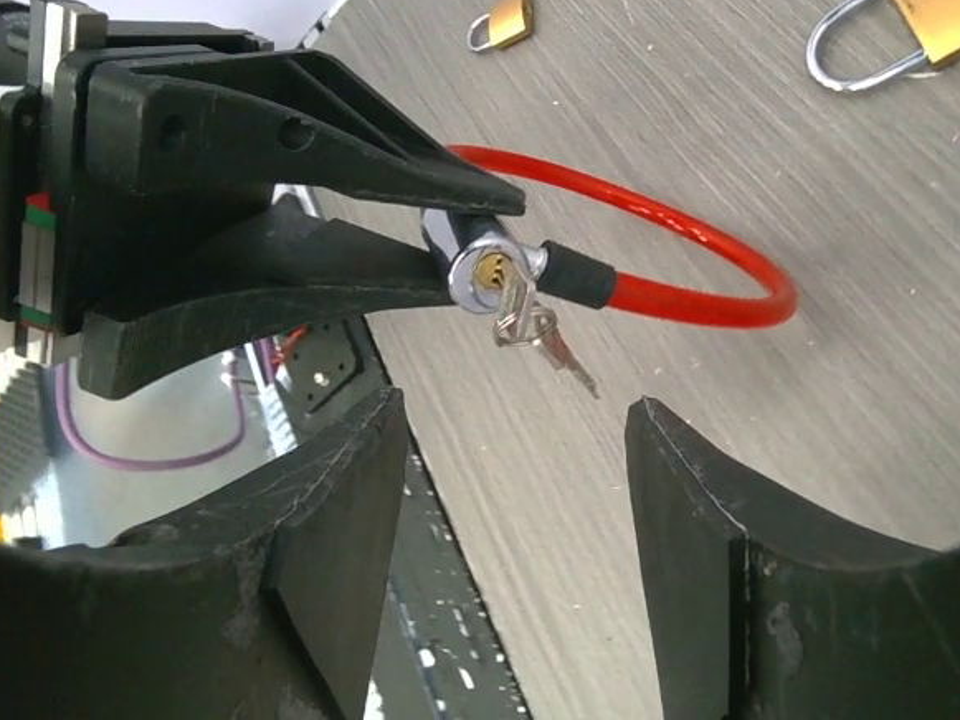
Query: By how much, and which way, is the smaller padlock seen at (503,27) off to the side of the gripper? Answer in inches. Number only. Count left as positive.
Result: +0.7
Query: Along the gripper's forward direction, how far do the fingertips have left to the smaller padlock seen at (503,27)? Answer in inches. Number only.
Result: 16.4
